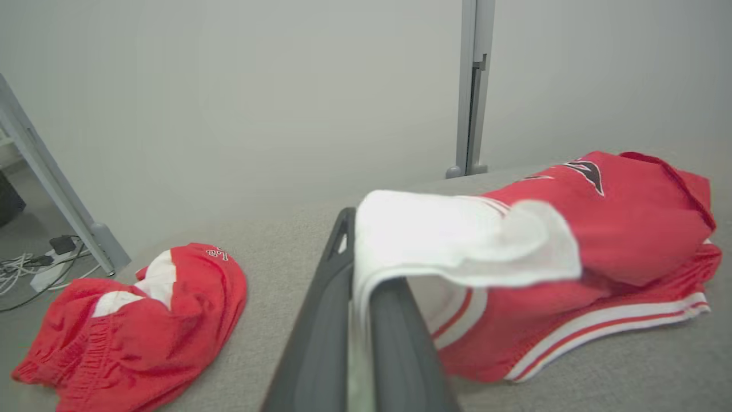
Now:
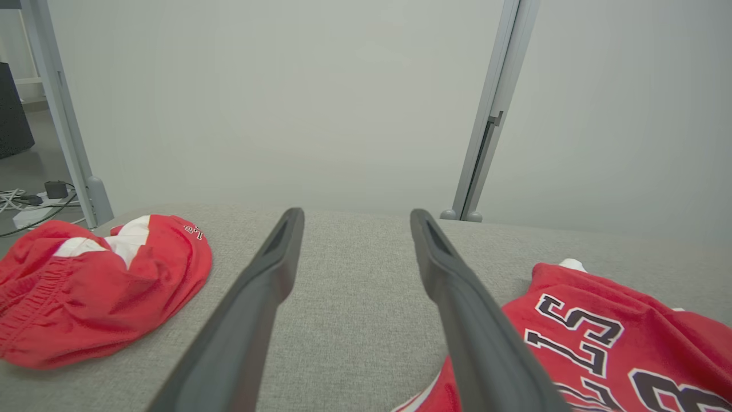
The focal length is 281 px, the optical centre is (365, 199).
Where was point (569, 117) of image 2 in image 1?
[554, 42]
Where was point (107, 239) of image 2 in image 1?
[138, 285]
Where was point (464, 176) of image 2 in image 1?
[461, 129]
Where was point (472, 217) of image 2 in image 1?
[477, 169]
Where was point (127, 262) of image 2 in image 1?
[167, 303]
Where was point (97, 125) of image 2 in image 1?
[83, 171]
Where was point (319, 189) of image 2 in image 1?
[321, 178]
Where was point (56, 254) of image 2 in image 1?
[94, 315]
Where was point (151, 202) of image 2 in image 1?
[161, 233]
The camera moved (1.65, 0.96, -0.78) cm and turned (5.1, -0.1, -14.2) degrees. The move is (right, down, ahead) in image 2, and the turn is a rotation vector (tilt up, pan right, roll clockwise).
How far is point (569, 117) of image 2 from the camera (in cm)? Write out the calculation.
In image 1: (554, 42)
Lens distortion: small
Without the rotation = (554, 42) rotated by (-5.1, 0.1, 14.2) degrees = (576, 121)
Shift in x = 576 - 569 = 7 px, too small to triangulate
Estimated depth ≈ 63.1 cm
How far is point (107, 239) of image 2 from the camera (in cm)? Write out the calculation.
In image 1: (138, 285)
Lens distortion: too large to triangulate
Estimated depth ≈ 24.3 cm
